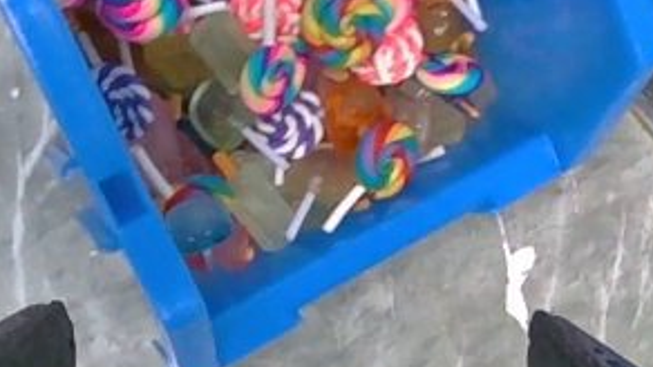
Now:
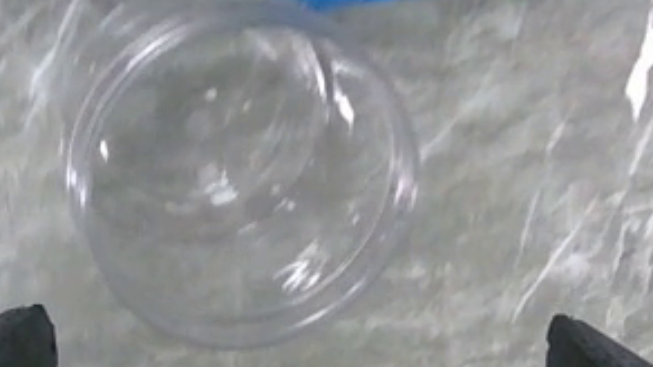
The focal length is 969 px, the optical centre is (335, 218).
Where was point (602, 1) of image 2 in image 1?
[457, 252]
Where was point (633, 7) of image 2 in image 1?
[487, 246]
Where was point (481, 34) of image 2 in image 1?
[362, 314]
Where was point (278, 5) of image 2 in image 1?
hidden
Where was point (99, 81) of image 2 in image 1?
out of view
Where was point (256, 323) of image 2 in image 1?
out of view
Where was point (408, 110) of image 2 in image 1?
out of view
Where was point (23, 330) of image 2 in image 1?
on the gripper
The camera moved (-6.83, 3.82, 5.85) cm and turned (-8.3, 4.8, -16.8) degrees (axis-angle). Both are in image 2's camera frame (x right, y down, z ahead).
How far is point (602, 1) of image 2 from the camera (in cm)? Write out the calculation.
Same point in image 1: (457, 252)
Lens distortion: small
Corrected for the turn = (457, 252) rotated by (8.3, -4.8, 16.8) degrees = (382, 135)
Shift in x = 382 - 602 = -220 px
Pixels from centre = 382 - 335 = 47 px
Depth = (focal length * move right - pixels from centre * move ahead) / shift = (969 * (-6.83) - 47 * 5.85) / (-220) = (-6618.27 - 274.95) / (-220) = -6893.22 / (-220) = 31.3 cm
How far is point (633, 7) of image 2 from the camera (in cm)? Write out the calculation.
Same point in image 1: (487, 246)
Lens distortion: small
Corrected for the turn = (487, 246) rotated by (8.3, -4.8, 16.8) degrees = (412, 138)
Shift in x = 412 - 633 = -221 px
Pixels from centre = 412 - 335 = 77 px
Depth = (focal length * move right - pixels from centre * move ahead) / shift = (969 * (-6.83) - 77 * 5.85) / (-221) = (-6618.27 - 450.45) / (-221) = -7068.72 / (-221) = 32.0 cm
